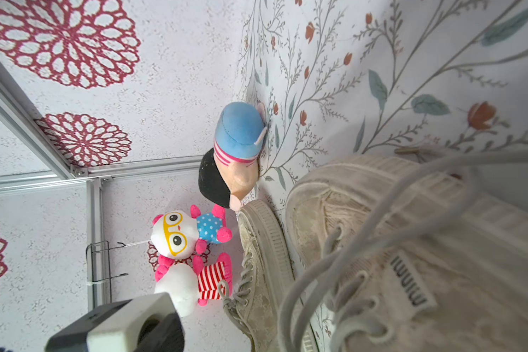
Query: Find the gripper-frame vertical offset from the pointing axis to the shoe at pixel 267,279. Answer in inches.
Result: down by 6.3 inches
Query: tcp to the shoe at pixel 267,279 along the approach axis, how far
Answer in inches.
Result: 7.3 inches
